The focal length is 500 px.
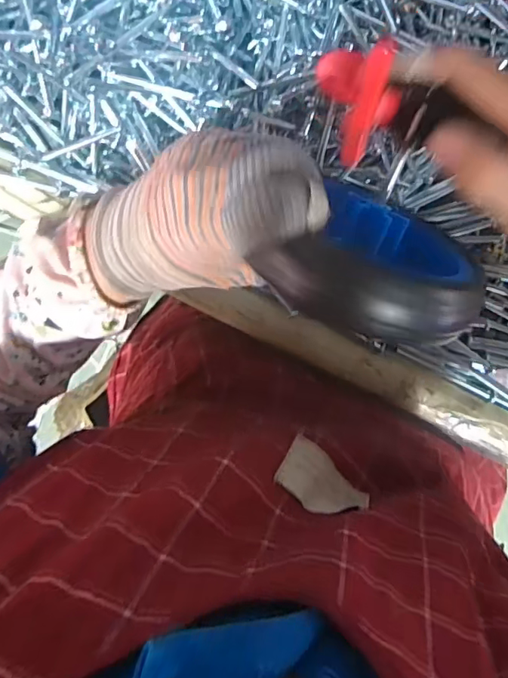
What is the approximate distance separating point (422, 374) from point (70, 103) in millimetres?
349

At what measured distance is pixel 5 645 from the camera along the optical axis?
0.226 m

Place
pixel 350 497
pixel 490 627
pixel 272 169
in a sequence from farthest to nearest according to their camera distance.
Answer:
pixel 350 497 → pixel 490 627 → pixel 272 169

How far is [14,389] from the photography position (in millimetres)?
336

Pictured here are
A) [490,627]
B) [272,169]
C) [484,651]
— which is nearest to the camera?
[272,169]

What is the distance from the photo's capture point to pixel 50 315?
0.985ft

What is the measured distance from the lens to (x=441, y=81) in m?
0.199

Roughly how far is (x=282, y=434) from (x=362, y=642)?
14.0cm

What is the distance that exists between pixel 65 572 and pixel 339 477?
6.37 inches

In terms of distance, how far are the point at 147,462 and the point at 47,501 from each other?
2.17 inches

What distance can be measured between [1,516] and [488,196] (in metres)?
0.258

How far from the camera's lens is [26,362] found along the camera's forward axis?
32.4 centimetres

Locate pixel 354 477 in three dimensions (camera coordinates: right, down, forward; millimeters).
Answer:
(71, 84, 356)

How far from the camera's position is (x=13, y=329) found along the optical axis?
311 mm

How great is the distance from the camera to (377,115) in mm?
219

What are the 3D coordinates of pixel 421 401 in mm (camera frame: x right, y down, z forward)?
(146, 46, 431)

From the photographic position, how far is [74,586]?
244 mm

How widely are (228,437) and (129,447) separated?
0.057m

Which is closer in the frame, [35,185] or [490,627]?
[490,627]

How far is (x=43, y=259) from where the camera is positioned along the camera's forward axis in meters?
0.280

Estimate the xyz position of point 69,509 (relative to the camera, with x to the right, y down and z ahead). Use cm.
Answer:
(-8.2, 7.2, 28.3)
